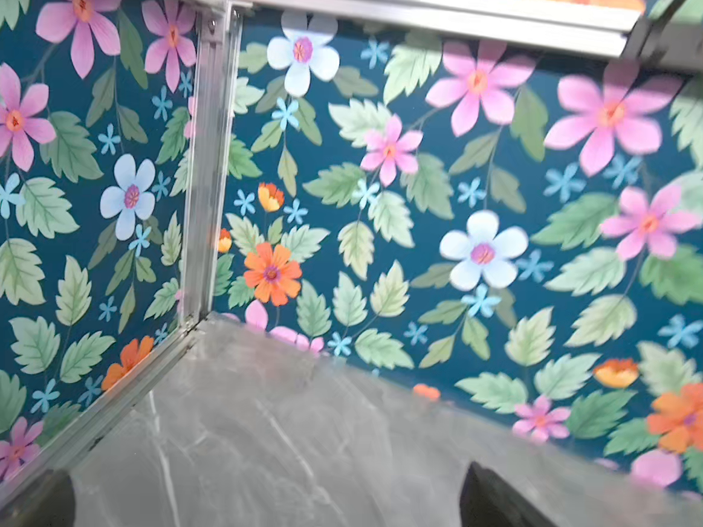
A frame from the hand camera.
Please report the distance between the lens and the surface at 608,168.
A. 80.6 cm B. 24.2 cm C. 44.2 cm

C. 44.2 cm

Is the surface at 591,8 more in the foreground than the surface at 520,445?
A. No B. Yes

B. Yes

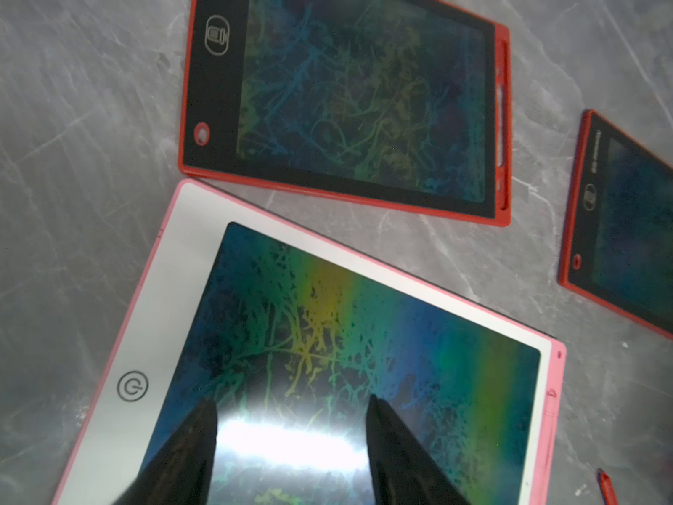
Please report the distance between the lens and the surface at 83,151.
A. 47.3 cm B. 23.8 cm C. 11.9 cm D. 6.0 cm

C. 11.9 cm

Is the surface at 223,187 more in the foreground than the surface at 599,392?
A. Yes B. No

A. Yes

